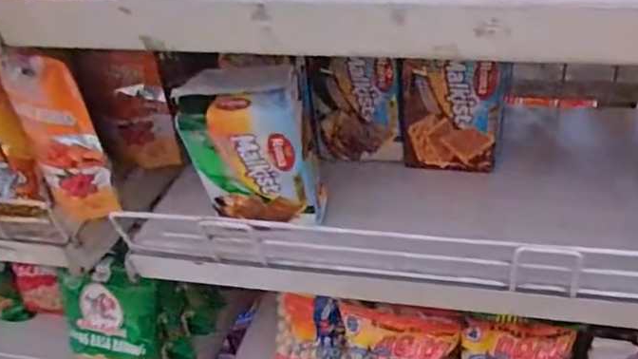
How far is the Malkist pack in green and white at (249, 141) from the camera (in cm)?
42.1
